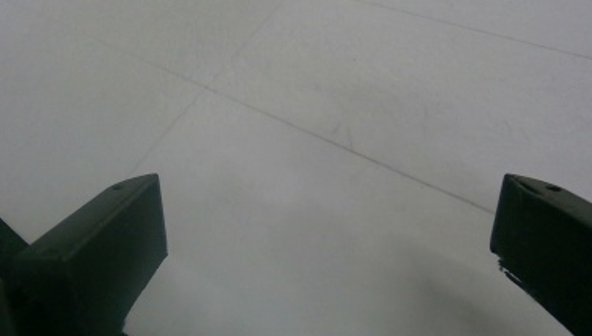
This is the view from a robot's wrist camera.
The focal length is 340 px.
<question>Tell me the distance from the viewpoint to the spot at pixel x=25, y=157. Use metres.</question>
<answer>It's 0.181 metres away.</answer>
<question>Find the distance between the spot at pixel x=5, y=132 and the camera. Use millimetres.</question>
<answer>I'd estimate 192 millimetres.</answer>
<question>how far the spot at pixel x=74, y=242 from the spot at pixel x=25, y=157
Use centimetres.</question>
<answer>Looks like 16.0 centimetres.</answer>
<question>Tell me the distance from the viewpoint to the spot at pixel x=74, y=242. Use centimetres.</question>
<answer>Its depth is about 6.1 centimetres.</answer>
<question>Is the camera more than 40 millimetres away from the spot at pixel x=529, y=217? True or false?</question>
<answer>True</answer>
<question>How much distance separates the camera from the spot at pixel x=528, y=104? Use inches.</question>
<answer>I'd say 5.9 inches.</answer>
